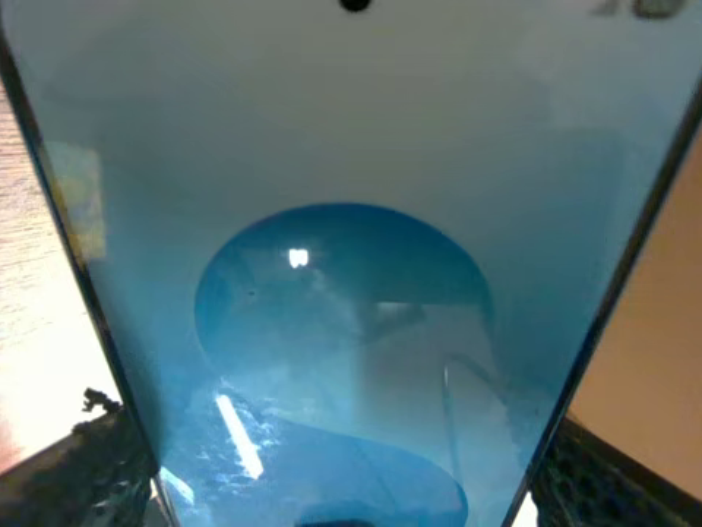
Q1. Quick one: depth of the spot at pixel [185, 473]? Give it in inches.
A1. Approx. 3.6 in.

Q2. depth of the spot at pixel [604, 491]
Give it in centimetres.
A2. Approx. 7.1 cm.

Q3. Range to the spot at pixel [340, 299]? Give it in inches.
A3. Approx. 3.0 in.

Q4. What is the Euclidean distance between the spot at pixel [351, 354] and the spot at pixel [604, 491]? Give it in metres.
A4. Approx. 0.043 m.

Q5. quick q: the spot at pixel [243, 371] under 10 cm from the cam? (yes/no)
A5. Yes.

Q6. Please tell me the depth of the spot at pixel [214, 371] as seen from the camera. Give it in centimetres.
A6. Approx. 8.1 cm.

